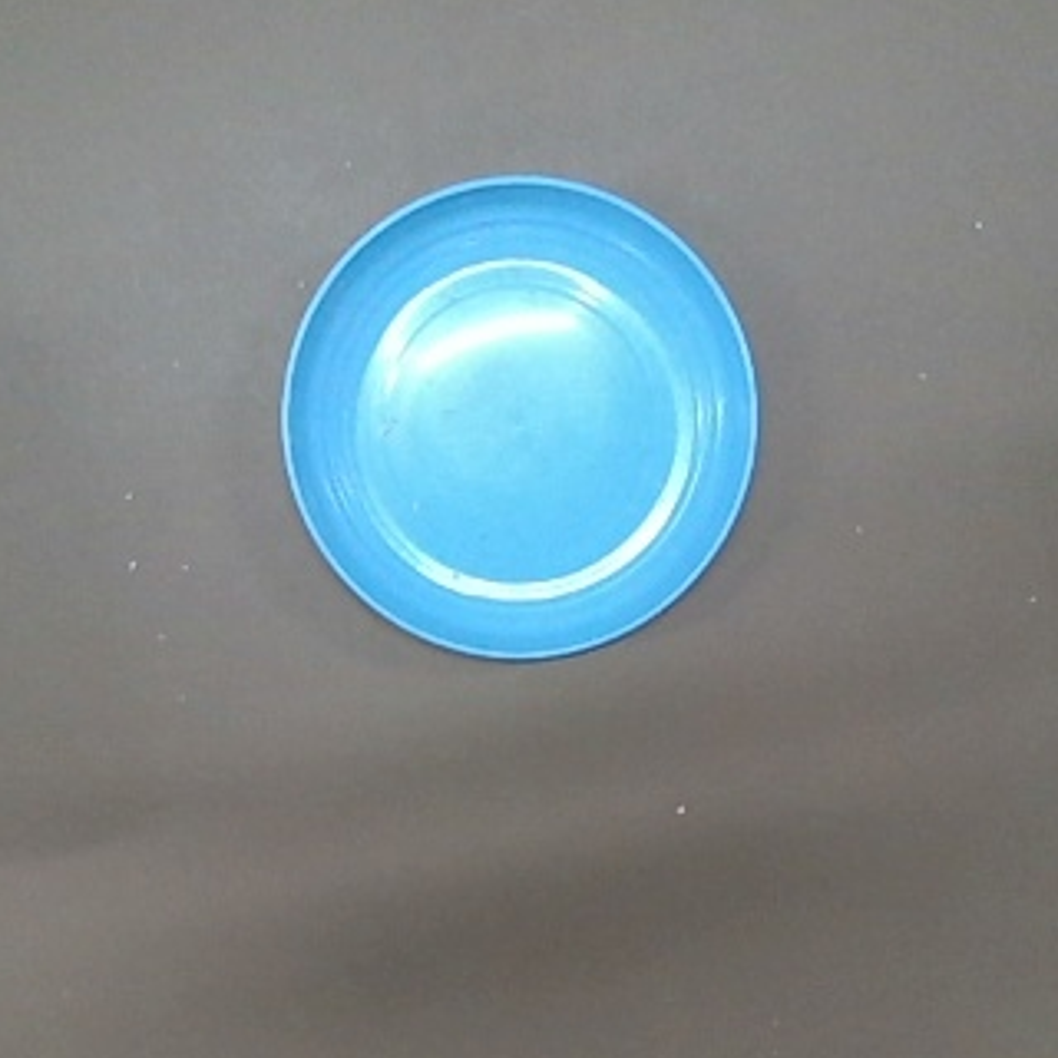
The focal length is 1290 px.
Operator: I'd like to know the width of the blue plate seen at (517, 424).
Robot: Around 200 millimetres, I'd say.
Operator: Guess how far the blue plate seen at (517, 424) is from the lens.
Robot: I'd say 554 millimetres.
